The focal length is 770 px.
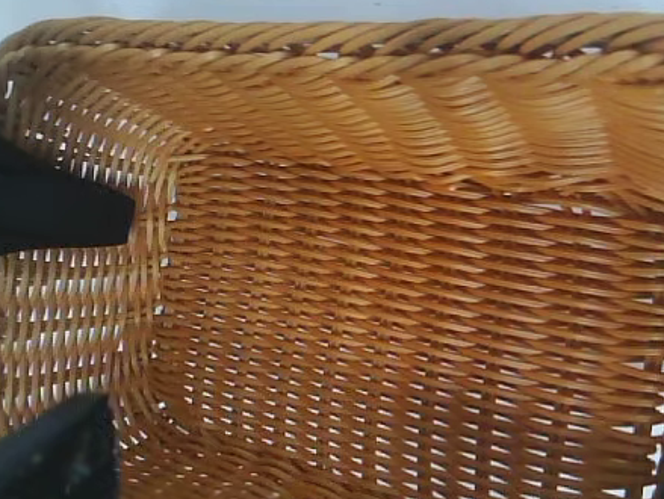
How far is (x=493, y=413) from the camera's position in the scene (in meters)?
0.292

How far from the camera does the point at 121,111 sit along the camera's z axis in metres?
0.321

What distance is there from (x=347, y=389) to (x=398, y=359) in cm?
2.8

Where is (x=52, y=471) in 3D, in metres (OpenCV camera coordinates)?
(-0.035, 0.028, 0.102)

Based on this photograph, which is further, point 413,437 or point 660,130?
point 413,437

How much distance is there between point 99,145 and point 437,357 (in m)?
0.162

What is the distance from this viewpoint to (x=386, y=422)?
316mm

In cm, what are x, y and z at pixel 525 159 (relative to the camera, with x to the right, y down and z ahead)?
(6.9, -3.2, 27.1)

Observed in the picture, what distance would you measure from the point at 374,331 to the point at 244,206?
0.280 feet

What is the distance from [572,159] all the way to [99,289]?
0.670 feet

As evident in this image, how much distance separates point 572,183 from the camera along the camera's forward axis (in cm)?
27.8

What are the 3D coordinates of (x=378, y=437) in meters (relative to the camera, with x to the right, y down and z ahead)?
(0.019, 0.078, 0.318)

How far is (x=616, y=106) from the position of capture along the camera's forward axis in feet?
0.713

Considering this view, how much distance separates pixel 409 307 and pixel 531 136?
0.095m

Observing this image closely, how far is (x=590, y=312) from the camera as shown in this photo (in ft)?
0.907

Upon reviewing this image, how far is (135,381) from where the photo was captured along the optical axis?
359 millimetres

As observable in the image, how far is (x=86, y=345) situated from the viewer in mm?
338

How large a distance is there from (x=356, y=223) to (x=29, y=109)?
0.434 feet

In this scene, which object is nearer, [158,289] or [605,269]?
[605,269]

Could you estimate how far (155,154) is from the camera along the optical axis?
0.347 metres
